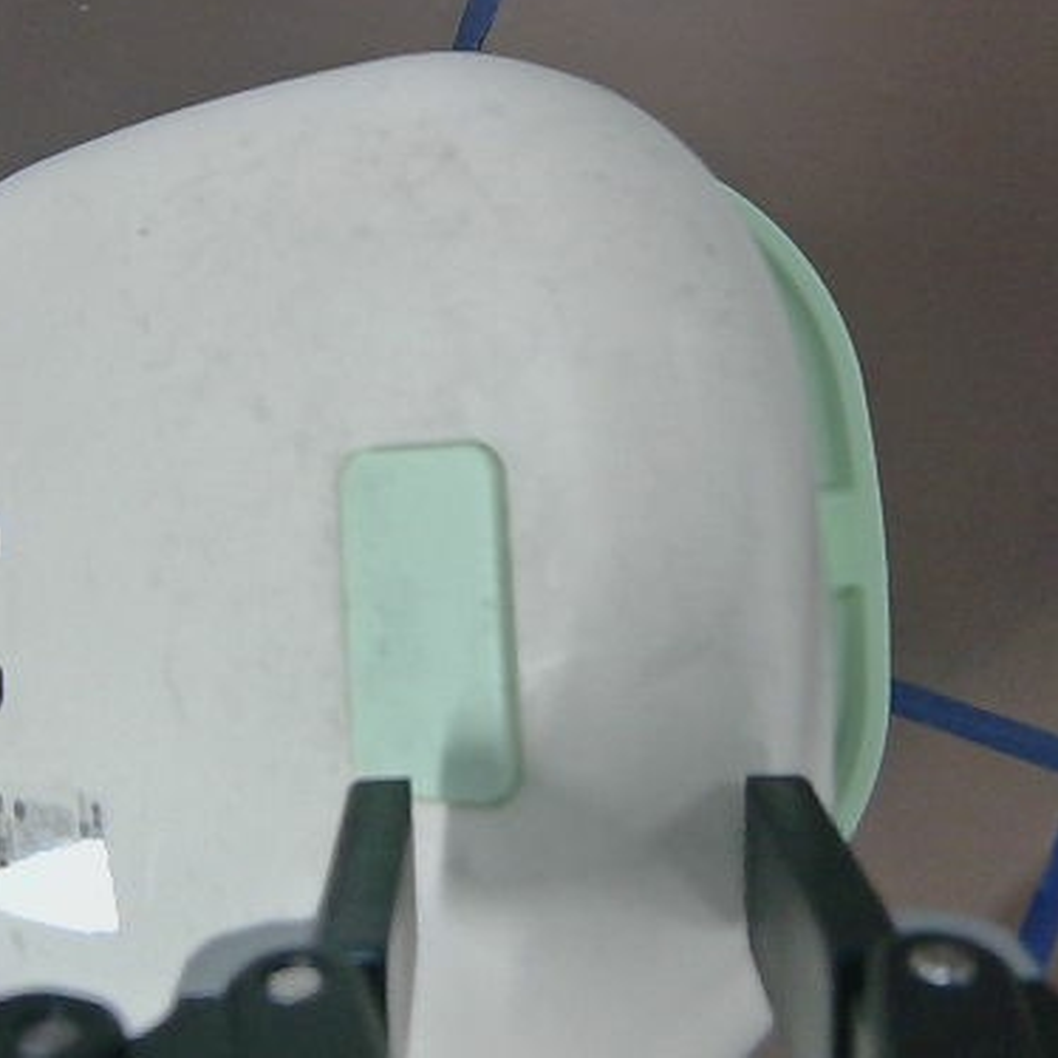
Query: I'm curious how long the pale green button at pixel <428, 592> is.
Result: 4.7 cm.
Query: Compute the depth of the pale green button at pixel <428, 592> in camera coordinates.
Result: 17.9 cm.
